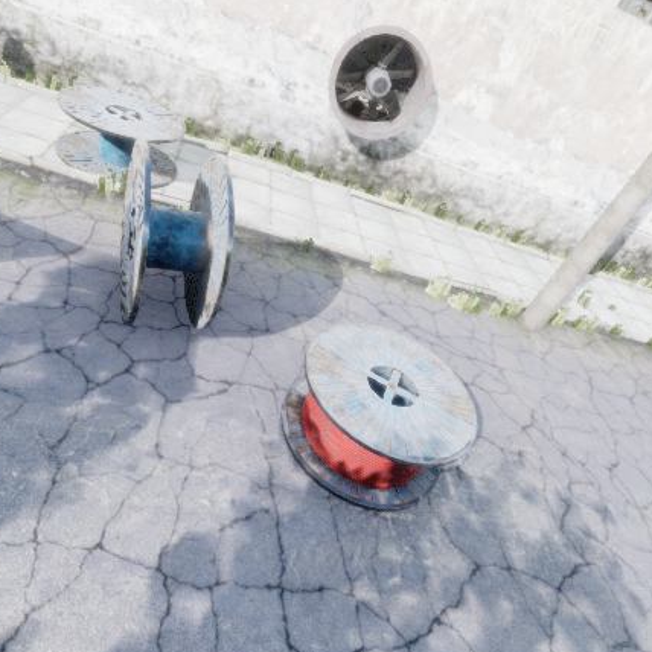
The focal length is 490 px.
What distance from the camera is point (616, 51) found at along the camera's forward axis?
11075 millimetres

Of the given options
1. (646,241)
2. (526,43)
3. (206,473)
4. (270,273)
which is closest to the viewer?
(206,473)

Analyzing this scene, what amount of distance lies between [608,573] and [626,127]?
35.8 feet

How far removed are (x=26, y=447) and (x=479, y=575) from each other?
4.60 metres

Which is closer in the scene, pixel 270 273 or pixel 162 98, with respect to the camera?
pixel 270 273

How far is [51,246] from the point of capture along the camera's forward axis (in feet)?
21.4

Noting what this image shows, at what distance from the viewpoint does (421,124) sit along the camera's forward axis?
38.4ft

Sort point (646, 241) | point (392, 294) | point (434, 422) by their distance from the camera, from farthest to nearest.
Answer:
1. point (646, 241)
2. point (392, 294)
3. point (434, 422)

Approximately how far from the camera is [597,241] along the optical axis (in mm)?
8785

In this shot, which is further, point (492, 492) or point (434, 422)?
point (492, 492)

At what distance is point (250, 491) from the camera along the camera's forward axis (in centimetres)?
482

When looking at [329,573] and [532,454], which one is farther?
[532,454]

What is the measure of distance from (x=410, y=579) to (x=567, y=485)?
10.3ft

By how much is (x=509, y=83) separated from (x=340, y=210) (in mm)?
4880

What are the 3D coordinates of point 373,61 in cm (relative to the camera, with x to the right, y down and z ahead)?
(106, -591, 1103)

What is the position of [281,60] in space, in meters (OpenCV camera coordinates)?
(-0.98, -5.72, 10.58)

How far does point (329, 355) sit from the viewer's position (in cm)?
547

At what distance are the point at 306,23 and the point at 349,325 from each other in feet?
24.7

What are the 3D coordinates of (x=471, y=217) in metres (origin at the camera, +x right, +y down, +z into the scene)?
(3.95, -2.96, 13.38)

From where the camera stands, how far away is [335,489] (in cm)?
514

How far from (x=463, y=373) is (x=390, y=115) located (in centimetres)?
704

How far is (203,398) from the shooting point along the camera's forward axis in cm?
550

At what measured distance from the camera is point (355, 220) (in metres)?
10.9
